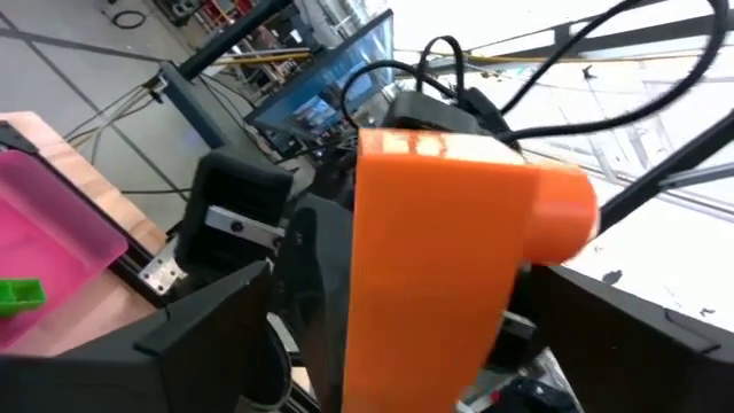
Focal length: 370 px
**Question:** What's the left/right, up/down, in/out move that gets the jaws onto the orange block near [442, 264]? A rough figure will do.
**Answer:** 1 centimetre right, 1 centimetre up, 2 centimetres back

